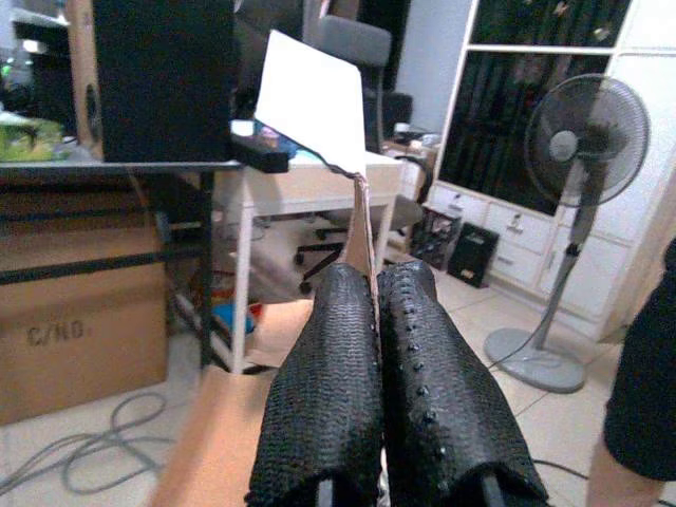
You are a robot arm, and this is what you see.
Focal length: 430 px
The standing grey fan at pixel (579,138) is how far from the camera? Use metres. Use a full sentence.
The range from the camera to the standing grey fan at pixel (579,138) is 1.266 metres.

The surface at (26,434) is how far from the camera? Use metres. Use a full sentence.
The range from the camera to the surface at (26,434) is 0.986 metres.

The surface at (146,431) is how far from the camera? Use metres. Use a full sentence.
The range from the camera to the surface at (146,431) is 1.052 metres.

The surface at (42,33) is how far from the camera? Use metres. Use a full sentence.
The range from the camera to the surface at (42,33) is 0.946 metres.

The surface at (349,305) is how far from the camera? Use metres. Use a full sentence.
The range from the camera to the surface at (349,305) is 0.074 metres.

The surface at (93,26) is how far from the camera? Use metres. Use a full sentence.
The range from the camera to the surface at (93,26) is 0.725 metres.

